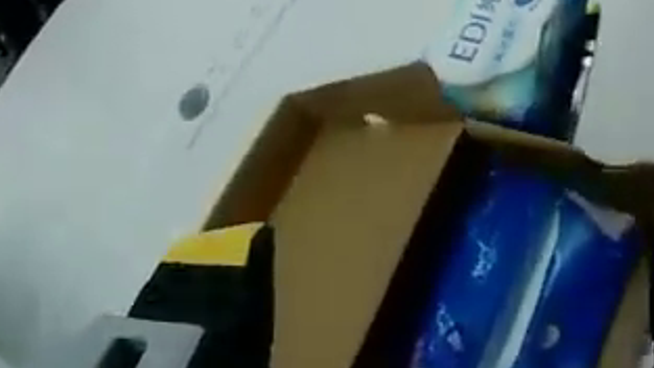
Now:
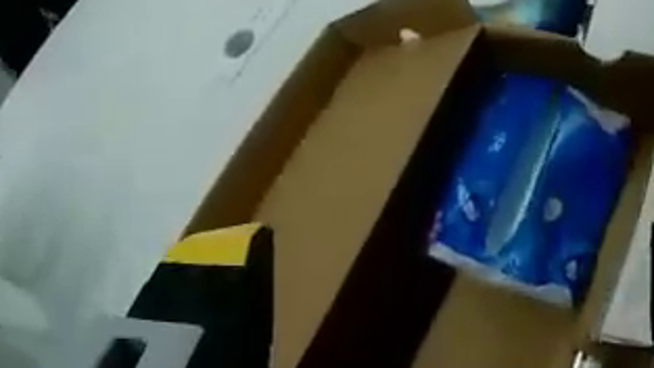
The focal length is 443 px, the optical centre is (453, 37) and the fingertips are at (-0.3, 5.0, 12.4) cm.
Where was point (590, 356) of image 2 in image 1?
out of view
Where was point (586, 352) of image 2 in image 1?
out of view
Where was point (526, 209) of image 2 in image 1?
[521, 343]
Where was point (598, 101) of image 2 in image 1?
[600, 203]
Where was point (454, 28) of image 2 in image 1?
[431, 121]
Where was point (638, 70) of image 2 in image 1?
[649, 174]
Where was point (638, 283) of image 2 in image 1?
out of view
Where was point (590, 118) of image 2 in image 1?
[591, 226]
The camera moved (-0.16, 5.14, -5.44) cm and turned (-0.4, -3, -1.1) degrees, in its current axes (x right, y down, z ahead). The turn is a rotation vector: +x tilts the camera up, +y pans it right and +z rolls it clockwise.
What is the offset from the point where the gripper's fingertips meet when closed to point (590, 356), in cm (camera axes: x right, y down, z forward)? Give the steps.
Match in image 1: out of view, so can't triangulate
Depth by eye: about 19.1 cm
Right of the camera: about 7.7 cm
Down from the camera: about 17.8 cm
Offset = (right, down, depth) - fingertips = (7.7, 17.8, 19.1) - (-0.3, 5.0, 12.4) = (8.0, 12.8, 6.7) cm
Between the fingers? no
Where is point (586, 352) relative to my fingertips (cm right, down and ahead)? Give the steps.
Match in image 1: out of view, so can't triangulate
Depth by eye: about 19.5 cm
Right of the camera: about 7.5 cm
Down from the camera: about 17.8 cm
Offset = (right, down, depth) - fingertips = (7.5, 17.8, 19.5) - (-0.3, 5.0, 12.4) = (7.8, 12.8, 7.1) cm
Between the fingers? no
